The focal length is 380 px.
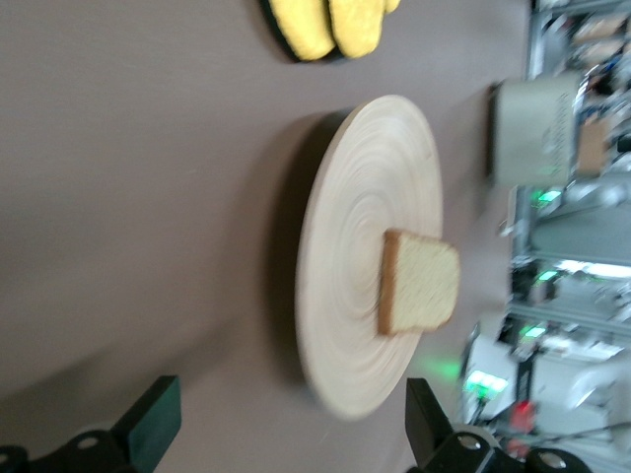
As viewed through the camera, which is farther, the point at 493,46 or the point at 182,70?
the point at 493,46

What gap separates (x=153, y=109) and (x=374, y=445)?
471 millimetres

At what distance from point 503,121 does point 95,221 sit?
35.33 inches

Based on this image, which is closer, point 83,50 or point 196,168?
point 83,50

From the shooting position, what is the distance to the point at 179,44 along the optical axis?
0.669ft

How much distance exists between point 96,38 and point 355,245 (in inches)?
10.07

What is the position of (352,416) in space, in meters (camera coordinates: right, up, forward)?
(0.031, -0.163, 0.352)

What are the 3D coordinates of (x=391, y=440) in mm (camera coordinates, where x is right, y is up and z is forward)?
(105, -288, 545)

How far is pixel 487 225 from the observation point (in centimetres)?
99.9

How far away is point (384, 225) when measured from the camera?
412 millimetres

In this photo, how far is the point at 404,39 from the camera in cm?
44.6

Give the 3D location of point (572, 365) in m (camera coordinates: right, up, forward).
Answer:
(0.570, -0.280, 0.851)

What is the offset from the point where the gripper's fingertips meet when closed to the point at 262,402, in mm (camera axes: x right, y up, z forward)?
(-32, -62, 128)

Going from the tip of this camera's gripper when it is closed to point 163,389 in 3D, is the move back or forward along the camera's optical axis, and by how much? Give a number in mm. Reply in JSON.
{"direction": "back", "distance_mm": 28}

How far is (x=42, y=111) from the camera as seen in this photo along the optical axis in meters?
0.15

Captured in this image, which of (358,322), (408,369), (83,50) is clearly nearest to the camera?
(83,50)

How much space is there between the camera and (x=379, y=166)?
37.4 centimetres

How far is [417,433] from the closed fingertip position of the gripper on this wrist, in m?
0.06

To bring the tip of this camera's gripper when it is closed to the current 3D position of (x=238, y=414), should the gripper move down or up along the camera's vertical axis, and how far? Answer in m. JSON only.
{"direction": "down", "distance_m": 0.061}

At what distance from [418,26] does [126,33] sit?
407 mm

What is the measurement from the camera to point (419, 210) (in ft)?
1.56

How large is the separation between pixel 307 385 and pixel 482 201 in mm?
741

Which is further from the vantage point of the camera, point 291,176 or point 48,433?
point 291,176

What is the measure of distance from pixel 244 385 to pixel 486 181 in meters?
0.86

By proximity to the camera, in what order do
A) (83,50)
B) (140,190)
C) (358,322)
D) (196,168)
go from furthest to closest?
1. (358,322)
2. (196,168)
3. (140,190)
4. (83,50)

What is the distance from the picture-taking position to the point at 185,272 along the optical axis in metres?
0.22

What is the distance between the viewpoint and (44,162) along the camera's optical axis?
0.515 feet
